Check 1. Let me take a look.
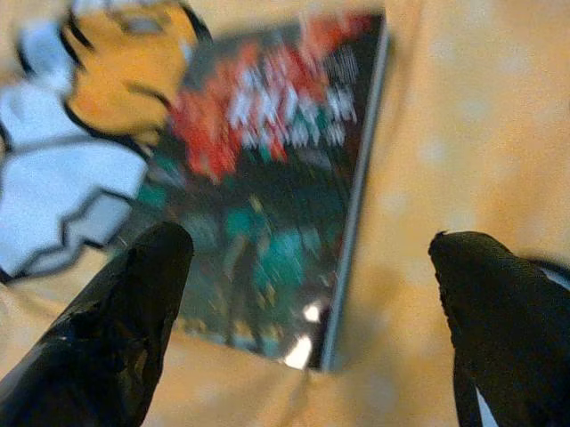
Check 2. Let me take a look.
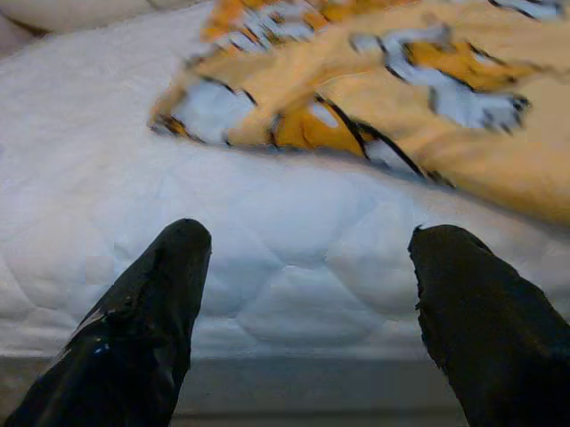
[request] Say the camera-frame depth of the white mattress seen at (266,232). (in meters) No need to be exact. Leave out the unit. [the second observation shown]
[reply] 0.35
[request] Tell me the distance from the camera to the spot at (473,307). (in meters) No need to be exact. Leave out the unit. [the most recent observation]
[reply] 0.07
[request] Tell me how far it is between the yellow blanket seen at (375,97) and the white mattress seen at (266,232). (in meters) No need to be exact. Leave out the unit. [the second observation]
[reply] 0.17
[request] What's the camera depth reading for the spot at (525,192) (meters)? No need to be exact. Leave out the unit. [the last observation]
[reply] 0.28
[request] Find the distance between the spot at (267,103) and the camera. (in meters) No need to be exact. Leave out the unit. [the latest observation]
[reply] 0.41
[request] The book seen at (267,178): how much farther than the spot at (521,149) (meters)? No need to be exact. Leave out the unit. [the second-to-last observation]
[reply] 0.05
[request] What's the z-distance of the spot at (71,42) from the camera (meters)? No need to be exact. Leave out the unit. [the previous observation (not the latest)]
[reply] 0.28
